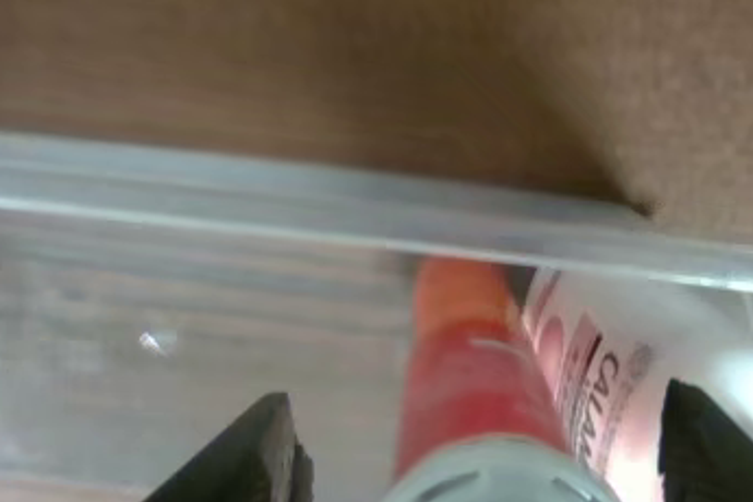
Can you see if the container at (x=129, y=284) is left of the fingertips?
yes

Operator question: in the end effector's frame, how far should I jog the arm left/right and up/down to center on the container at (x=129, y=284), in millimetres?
The gripper should go 102 millimetres left and 54 millimetres down.

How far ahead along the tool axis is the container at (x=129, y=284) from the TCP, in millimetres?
Something like 116 millimetres.

